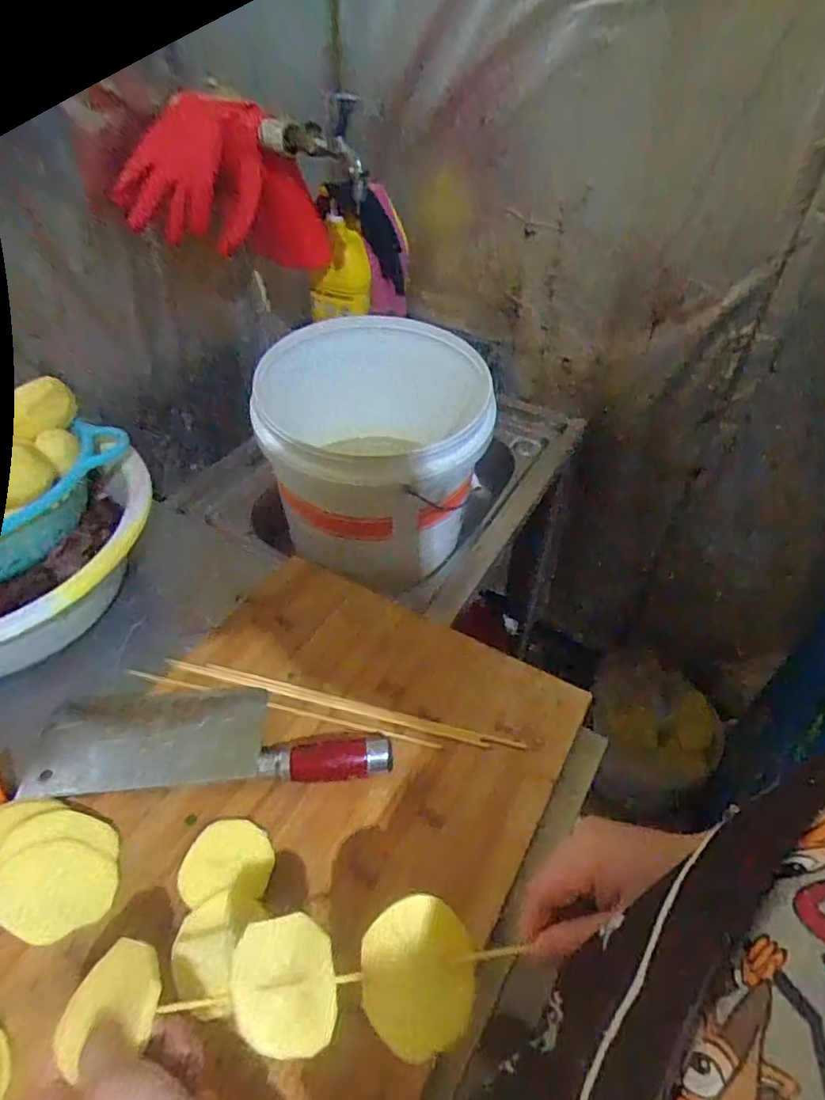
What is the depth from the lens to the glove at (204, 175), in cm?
93.9
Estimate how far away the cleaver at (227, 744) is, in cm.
52.7
